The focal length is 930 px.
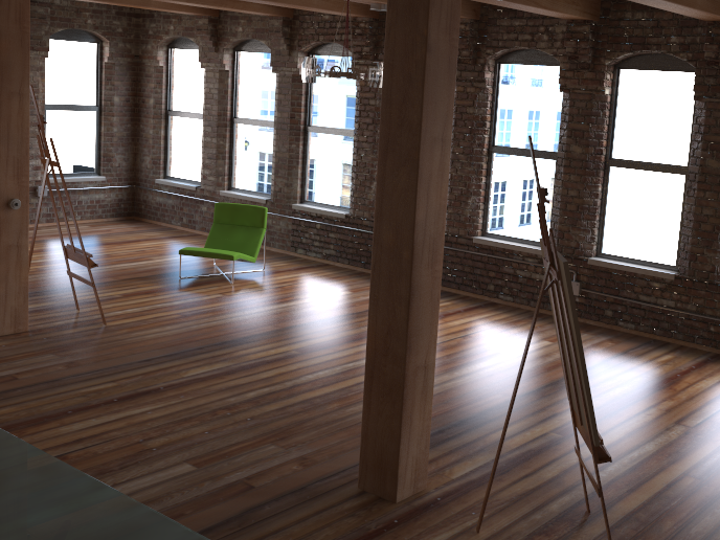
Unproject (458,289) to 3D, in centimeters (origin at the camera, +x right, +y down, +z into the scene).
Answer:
(115, 22, 1076)

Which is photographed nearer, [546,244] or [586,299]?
[546,244]

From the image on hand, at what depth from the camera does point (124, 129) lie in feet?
47.1

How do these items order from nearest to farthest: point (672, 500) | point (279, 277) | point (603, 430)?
point (672, 500) < point (603, 430) < point (279, 277)

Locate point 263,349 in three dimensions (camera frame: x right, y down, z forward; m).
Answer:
(-0.84, 0.68, 8.19)

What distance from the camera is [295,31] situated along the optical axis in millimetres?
11992

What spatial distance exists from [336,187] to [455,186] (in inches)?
79.9

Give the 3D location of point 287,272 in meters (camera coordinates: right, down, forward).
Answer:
(-0.88, 0.03, 11.40)

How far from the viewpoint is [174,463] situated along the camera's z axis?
576 cm

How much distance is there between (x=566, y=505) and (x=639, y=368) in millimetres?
3086

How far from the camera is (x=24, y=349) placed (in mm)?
7853

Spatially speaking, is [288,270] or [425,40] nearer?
[425,40]

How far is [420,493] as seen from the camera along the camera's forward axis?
548 centimetres

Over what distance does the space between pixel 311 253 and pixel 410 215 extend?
24.1ft

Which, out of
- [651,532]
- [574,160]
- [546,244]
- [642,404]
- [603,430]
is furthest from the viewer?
[574,160]

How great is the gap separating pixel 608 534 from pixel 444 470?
1344 millimetres

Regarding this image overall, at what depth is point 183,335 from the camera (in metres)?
8.48

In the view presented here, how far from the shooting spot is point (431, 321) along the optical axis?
17.3 ft

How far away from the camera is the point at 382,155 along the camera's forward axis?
510cm

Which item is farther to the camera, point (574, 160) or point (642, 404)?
point (574, 160)

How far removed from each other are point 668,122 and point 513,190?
1.95 metres

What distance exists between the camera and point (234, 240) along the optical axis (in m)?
11.2

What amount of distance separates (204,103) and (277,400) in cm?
749
